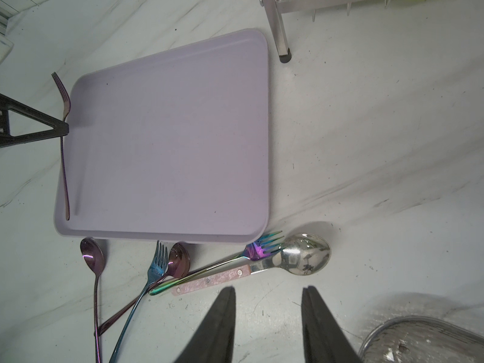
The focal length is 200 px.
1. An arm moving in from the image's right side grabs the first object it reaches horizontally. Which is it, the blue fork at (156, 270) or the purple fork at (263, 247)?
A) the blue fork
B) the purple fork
B
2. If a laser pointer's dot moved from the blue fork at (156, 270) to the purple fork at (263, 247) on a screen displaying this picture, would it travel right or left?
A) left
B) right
B
